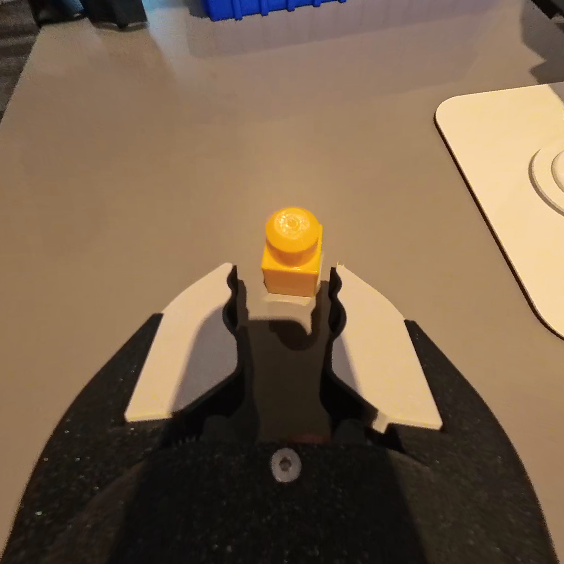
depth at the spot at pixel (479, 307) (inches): 6
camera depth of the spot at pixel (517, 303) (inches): 6
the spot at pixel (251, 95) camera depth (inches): 10
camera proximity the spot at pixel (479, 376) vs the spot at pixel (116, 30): spot at pixel (479, 376)
